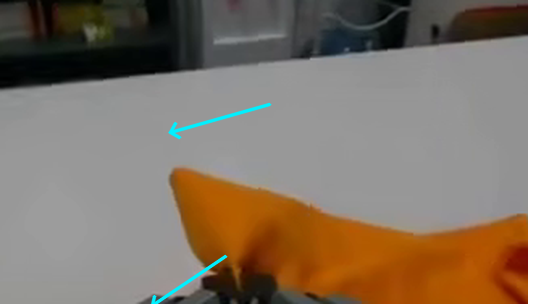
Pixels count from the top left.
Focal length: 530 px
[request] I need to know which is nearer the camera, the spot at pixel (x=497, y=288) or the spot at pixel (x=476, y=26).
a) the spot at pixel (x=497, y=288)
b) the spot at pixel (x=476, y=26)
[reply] a) the spot at pixel (x=497, y=288)
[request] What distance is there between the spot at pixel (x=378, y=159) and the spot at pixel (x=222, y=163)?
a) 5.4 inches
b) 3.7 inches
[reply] a) 5.4 inches
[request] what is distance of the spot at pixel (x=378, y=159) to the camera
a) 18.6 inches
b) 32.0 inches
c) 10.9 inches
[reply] a) 18.6 inches
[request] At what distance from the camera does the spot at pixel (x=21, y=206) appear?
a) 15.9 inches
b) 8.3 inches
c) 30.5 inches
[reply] a) 15.9 inches
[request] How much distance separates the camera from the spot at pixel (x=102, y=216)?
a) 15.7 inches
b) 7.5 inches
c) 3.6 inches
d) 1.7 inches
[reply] a) 15.7 inches
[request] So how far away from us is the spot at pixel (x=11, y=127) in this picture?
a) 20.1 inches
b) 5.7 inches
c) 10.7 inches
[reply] a) 20.1 inches
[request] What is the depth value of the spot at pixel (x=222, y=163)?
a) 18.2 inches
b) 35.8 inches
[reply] a) 18.2 inches
